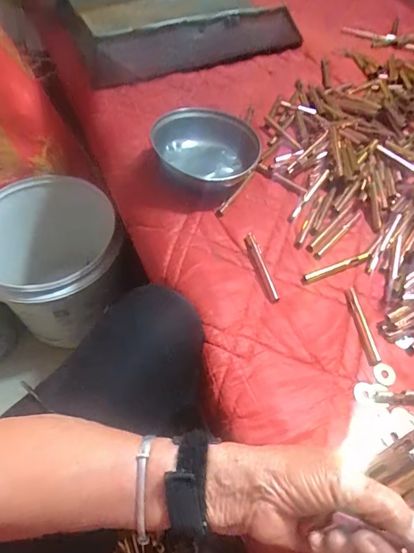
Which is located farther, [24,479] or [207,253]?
[207,253]

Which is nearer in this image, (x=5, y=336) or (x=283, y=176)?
(x=283, y=176)

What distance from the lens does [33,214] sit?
84.2cm

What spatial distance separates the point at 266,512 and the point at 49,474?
0.487 feet

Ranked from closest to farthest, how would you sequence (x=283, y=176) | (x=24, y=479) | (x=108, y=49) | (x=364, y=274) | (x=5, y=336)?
(x=24, y=479)
(x=364, y=274)
(x=283, y=176)
(x=108, y=49)
(x=5, y=336)

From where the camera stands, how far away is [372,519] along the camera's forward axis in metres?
0.240

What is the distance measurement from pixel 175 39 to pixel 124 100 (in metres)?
0.122

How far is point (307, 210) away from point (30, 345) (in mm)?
654

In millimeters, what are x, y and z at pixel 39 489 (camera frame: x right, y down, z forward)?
(-112, 143, 268)

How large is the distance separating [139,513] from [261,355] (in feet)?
0.601

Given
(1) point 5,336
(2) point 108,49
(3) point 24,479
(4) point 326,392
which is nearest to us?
(3) point 24,479

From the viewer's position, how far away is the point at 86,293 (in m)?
0.746

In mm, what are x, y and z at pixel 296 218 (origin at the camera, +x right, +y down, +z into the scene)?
(113, -72, 500)

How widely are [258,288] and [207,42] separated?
439mm

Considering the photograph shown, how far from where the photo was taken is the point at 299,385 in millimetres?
387

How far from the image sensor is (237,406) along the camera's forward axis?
0.375m

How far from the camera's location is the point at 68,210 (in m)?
0.849

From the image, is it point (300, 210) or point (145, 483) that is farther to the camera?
point (300, 210)

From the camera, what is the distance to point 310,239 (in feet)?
1.596

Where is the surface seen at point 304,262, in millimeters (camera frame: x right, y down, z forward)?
(116, -17, 471)

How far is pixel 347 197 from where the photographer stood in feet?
1.690

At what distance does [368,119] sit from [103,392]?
1.799ft

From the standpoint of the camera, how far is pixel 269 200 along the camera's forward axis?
51.9 cm
